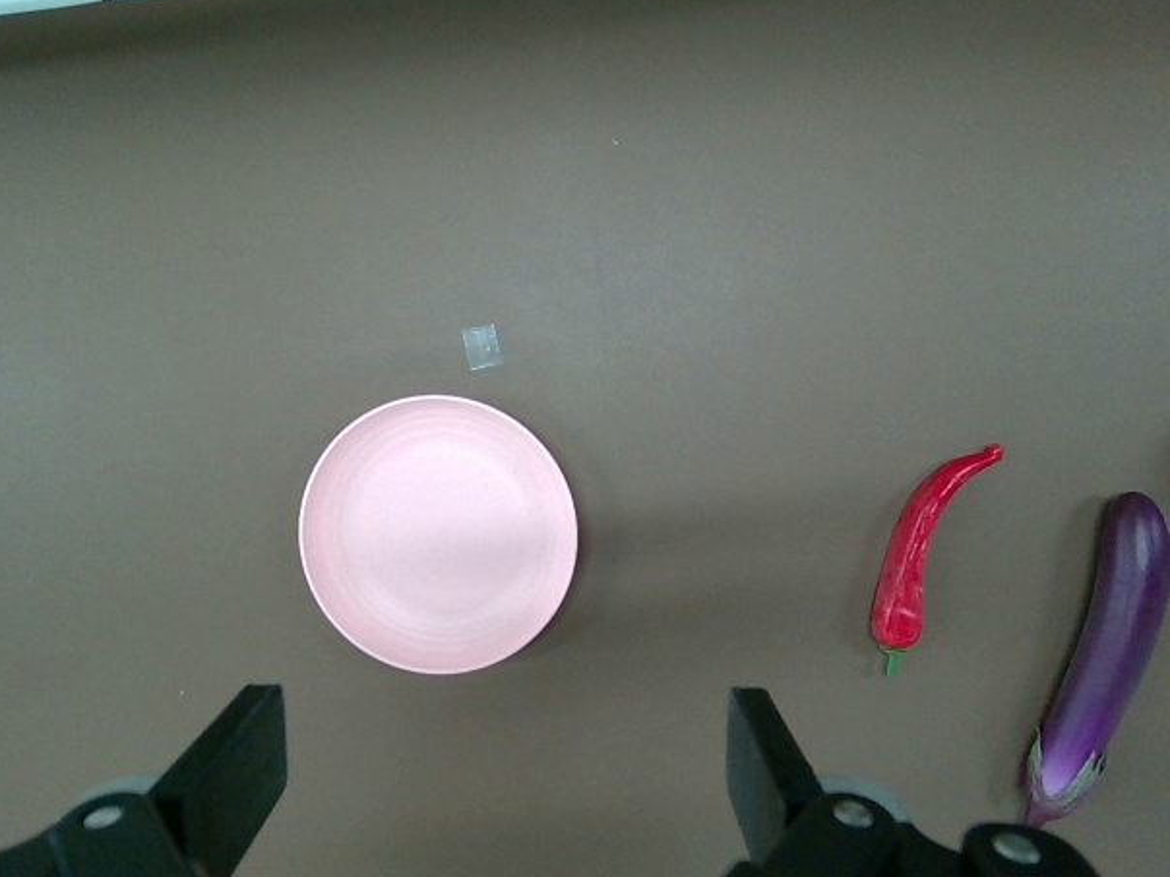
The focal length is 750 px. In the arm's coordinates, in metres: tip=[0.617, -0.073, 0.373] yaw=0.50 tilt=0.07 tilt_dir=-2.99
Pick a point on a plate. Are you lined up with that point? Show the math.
Plate: pixel (436, 508)
Where the gripper would land: (577, 472)
Gap right in the image ≈ -0.102 m
Gap up in the image ≈ -0.024 m
Image right, in the arm's axes = (cos(yaw), sin(yaw)) = (cos(0.50), sin(0.50)) = (0.878, 0.479)
Image up, in the arm's axes = (-sin(yaw), cos(yaw)) = (-0.479, 0.878)
Move = gap right × image right + gap up × image up = -0.102 × (0.878, 0.479) + (-0.024) × (-0.479, 0.878) = (-0.078, -0.070) m
New position = tip + move = (0.617, -0.073) + (-0.078, -0.070) = (0.539, -0.143) m
Distance to move = √((-0.078)² + (-0.070)²) = 0.105 m
Lined up (within 0.02 m)? 0.105 ≥ 0.02, so no
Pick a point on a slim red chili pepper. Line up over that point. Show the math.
Slim red chili pepper: pixel (895, 624)
Where the gripper would land: (577, 472)
Gap right in the image ≈ 0.216 m
Gap up in the image ≈ -0.105 m
Image right, in the arm's axes = (cos(yaw), sin(yaw)) = (cos(0.50), sin(0.50)) = (0.878, 0.479)
Image up, in the arm's axes = (-sin(yaw), cos(yaw)) = (-0.479, 0.878)
Move = gap right × image right + gap up × image up = 0.216 × (0.878, 0.479) + (-0.105) × (-0.479, 0.878) = (0.240, 0.011) m
New position = tip + move = (0.617, -0.073) + (0.240, 0.011) = (0.857, -0.062) m
Distance to move = √(0.240² + 0.011²) = 0.240 m
Lined up already (within 0.02 m)? 0.240 ≥ 0.02, so no
